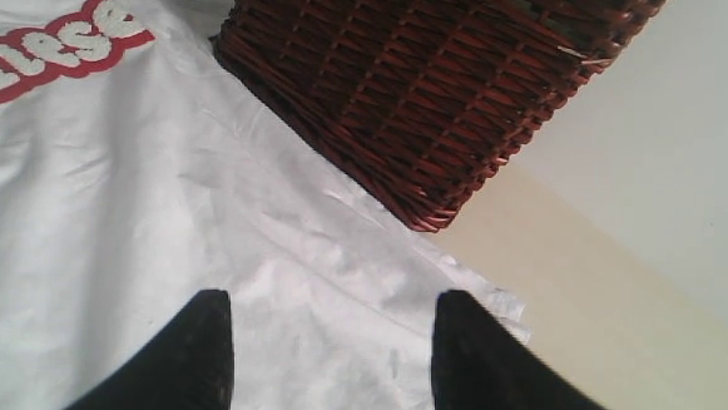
sideways move to the basket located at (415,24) - Right: 6.8 centimeters
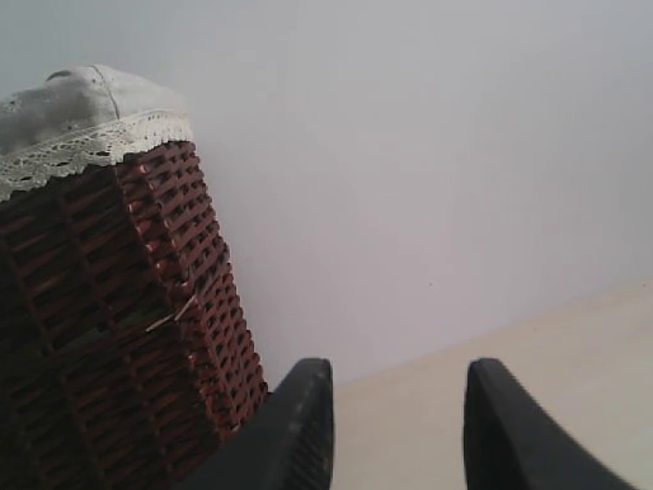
sideways move to the basket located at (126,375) - Left: 18.2 centimeters
